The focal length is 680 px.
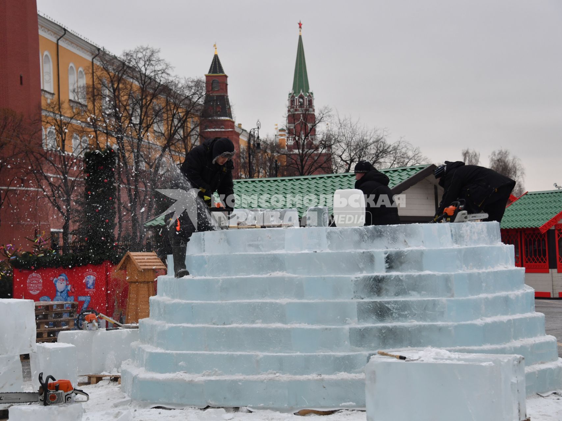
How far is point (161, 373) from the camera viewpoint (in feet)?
28.0

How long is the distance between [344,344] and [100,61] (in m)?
44.6

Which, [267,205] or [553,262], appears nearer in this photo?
[267,205]

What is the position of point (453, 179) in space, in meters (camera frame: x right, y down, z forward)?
(2.57, -0.47, 10.11)

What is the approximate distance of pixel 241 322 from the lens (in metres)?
8.38

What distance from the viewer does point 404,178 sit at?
1928 cm

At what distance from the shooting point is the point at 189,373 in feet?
27.5

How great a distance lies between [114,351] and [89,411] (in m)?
2.64

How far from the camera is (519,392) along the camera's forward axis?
660 centimetres

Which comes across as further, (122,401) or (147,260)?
(147,260)

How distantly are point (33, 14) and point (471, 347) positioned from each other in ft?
128

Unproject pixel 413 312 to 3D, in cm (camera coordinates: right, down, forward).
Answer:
(161, 124, 826)

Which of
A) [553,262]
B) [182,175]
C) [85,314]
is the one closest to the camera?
[182,175]

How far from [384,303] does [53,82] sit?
136ft

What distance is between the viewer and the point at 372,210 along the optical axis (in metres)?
9.79

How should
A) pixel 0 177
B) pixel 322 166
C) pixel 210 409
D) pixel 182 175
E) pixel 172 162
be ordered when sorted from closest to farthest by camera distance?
pixel 210 409 → pixel 182 175 → pixel 172 162 → pixel 0 177 → pixel 322 166

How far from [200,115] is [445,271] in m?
33.4

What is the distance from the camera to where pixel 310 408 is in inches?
312

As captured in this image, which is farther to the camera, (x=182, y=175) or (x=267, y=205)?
(x=267, y=205)

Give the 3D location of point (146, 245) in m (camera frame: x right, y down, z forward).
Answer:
(-5.52, 1.44, 27.89)

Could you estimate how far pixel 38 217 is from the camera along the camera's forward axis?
36.6 meters

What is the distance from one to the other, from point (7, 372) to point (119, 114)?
2863 cm

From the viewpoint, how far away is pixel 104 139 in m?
39.8
